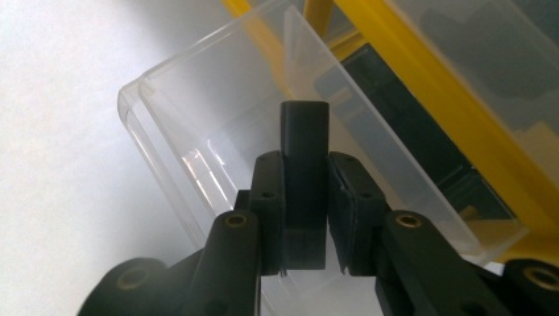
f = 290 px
### Depth of the small black rectangular block at (303, 158) from the viewer? Answer in a sentence.
The depth is 9.5 centimeters.

### Depth of the spot at (528, 188) from the viewer? Answer in a sentence.
The depth is 7.9 centimeters.

### Depth of the spot at (546, 199) from the viewer? Answer in a sentence.
The depth is 7.7 centimeters.

### Depth of the spot at (41, 298) from the viewer? Answer in a sentence.
The depth is 18.3 centimeters.

### Depth of the spot at (384, 200) from the viewer? Answer in a sentence.
The depth is 7.3 centimeters.

### Depth of the spot at (534, 128) from the viewer? Answer in a sentence.
The depth is 7.8 centimeters.

### How far does the spot at (67, 195) lie from the point of view of this shot? Answer in a sentence.
It's about 19.7 centimeters away.

